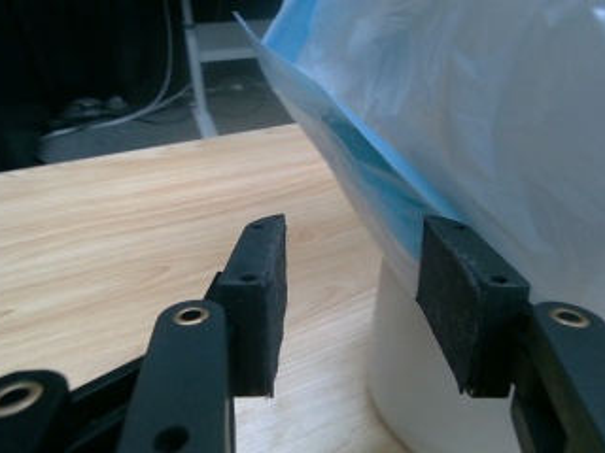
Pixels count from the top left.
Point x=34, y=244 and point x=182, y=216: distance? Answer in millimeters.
approximately 108 mm
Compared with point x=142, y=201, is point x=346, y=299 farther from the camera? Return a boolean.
false
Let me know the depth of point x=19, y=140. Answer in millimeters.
approximately 1356 mm
